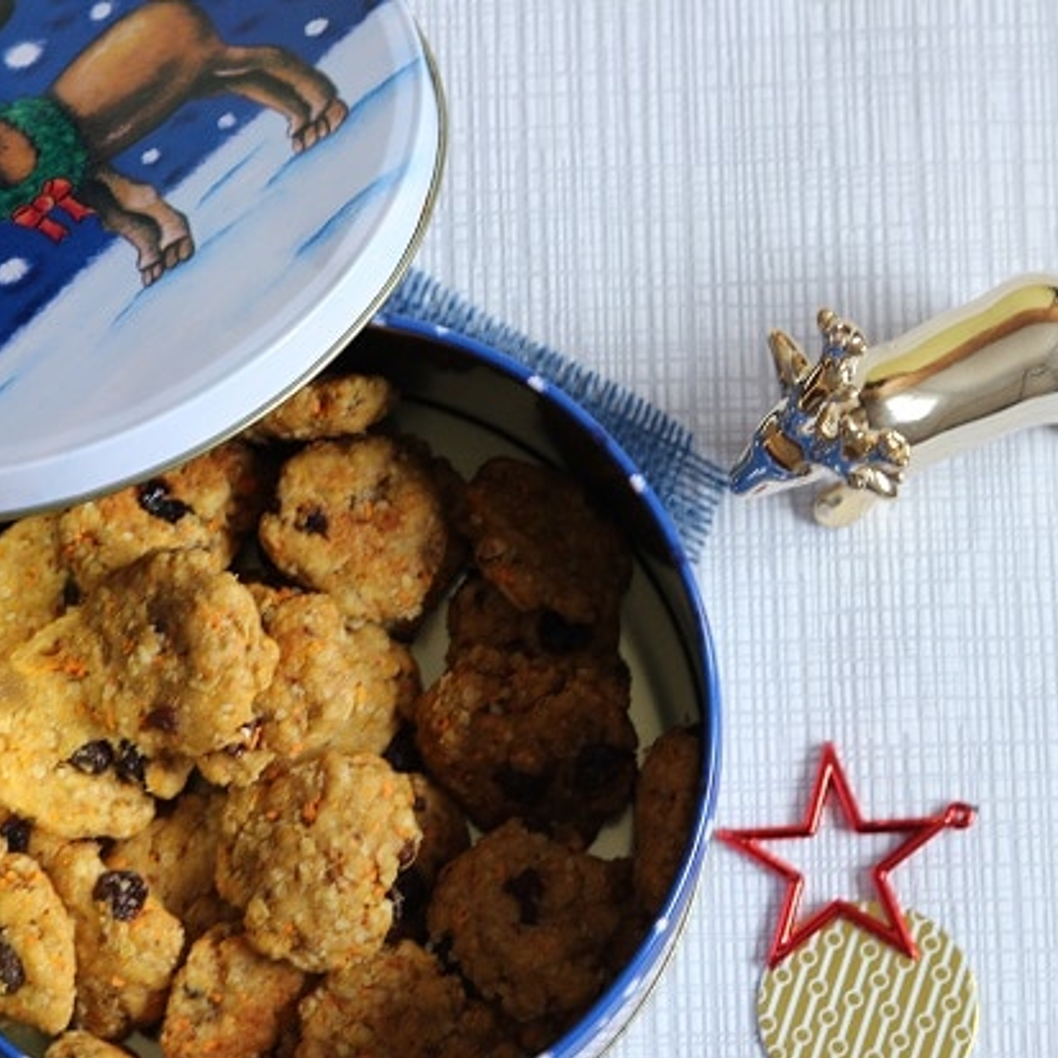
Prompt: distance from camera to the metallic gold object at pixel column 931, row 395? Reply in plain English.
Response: As far as I can tell, the metallic gold object at pixel column 931, row 395 is 68.6 cm from the camera.

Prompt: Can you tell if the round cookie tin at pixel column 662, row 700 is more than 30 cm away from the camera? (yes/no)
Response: yes

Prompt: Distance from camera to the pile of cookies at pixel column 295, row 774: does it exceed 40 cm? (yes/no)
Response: yes

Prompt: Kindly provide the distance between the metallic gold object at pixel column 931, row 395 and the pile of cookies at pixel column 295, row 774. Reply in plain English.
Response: The straight-line distance between the metallic gold object at pixel column 931, row 395 and the pile of cookies at pixel column 295, row 774 is 16.2 cm.

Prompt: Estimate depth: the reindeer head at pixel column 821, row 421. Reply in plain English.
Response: The photo places the reindeer head at pixel column 821, row 421 at a depth of 67.6 cm.

